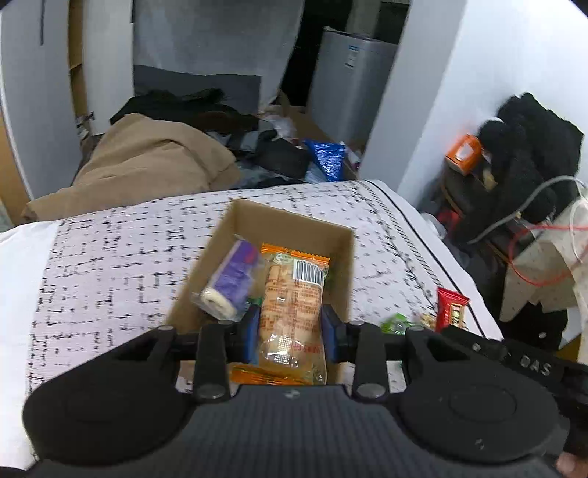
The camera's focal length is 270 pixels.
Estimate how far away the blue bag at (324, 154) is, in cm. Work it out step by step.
Physical span ≈ 14.2 cm
Endpoints: (323, 175), (325, 142)
Span in pixels = √((325 − 323)² + (175 − 142)²) = 33 px
Distance = focal length × physical span / span in pixels = 270 × 14.2 / 33 = 116.2 cm
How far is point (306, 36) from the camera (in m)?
1.472
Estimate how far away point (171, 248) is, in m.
0.364
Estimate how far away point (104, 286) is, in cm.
29.9
